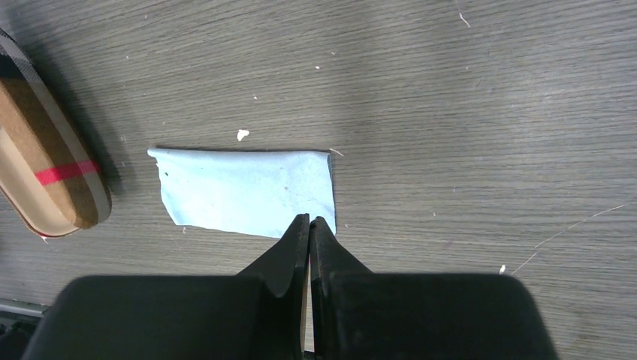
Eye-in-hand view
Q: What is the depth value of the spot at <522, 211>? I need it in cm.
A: Around 18.0 centimeters.
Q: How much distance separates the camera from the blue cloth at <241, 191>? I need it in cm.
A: Around 23.2 centimeters.
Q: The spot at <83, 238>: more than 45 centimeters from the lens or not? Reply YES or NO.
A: NO.
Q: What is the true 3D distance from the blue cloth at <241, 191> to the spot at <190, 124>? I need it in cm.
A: Around 5.9 centimeters.
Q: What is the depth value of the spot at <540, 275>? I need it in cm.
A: Around 19.0 centimeters.
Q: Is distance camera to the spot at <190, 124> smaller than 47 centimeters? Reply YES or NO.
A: YES.
